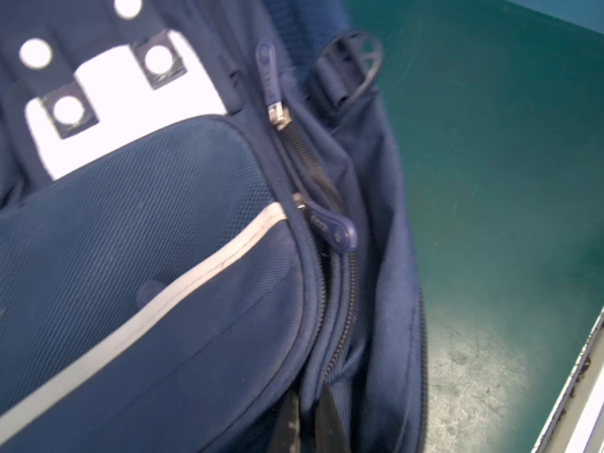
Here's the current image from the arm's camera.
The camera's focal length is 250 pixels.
[INFO] front-most of pixel (14, 217), pixel (509, 411): pixel (14, 217)
[INFO] pixel (421, 415) observed depth: 10.1cm
[INFO] pixel (471, 60) range from camera: 31.8cm
[INFO] range to pixel (20, 233): 10.9cm
[INFO] camera range to pixel (40, 90): 12.6cm
